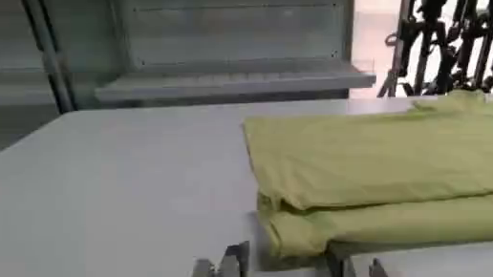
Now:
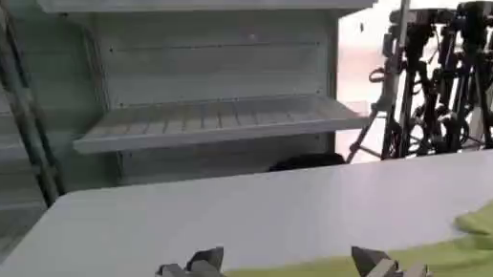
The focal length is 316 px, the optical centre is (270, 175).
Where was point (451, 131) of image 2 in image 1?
hidden
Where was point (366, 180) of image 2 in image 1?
[336, 109]
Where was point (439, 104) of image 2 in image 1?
[457, 69]
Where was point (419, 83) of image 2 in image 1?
[436, 44]
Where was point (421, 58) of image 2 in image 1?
[440, 19]
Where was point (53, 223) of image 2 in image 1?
[58, 128]
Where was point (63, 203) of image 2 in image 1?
[69, 118]
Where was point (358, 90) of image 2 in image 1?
[375, 55]
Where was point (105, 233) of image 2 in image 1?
[96, 135]
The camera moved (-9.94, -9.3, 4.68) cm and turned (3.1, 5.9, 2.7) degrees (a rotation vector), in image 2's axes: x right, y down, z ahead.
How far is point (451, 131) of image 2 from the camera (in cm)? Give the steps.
Match in image 1: hidden, so can't triangulate
Depth ≈ 128.9 cm
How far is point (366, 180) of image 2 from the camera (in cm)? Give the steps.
Match in image 1: (336, 109)
Lens distortion: small
With the camera's turn undone = (336, 109) rotated by (-3.1, -5.9, -2.7) degrees = (299, 125)
Disparity in x = 299 − 366 = -67 px
Pixels from centre = 299 − 270 = 29 px
Depth = (focal length × move right − pixels from centre × move ahead) / disparity = (316 × (-9.94) − 29 × 4.68) / (-67) = (-3141.04 − 135.72) / (-67) = -3276.76 / (-67) = 48.9 cm
